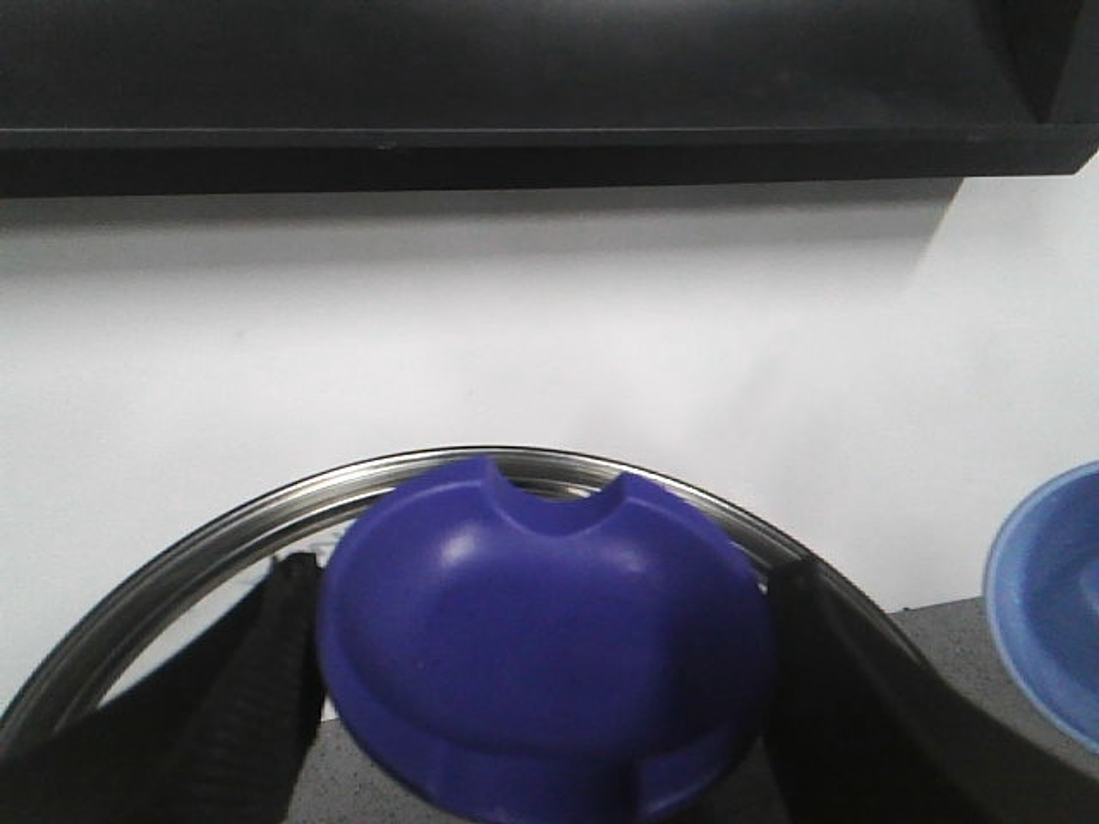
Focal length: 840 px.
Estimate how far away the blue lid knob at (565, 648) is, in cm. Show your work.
Physical span ≈ 5.8 cm
Edge pixels: (317, 622), (773, 671)
Span in pixels = √((773 - 317)² + (671 - 622)²) = 459 px
Distance = focal length · physical span / span in pixels = 840 · 5.8 / 459 = 10.6 cm
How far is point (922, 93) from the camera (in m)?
0.361
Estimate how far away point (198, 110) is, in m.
0.277
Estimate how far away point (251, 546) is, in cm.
17.4
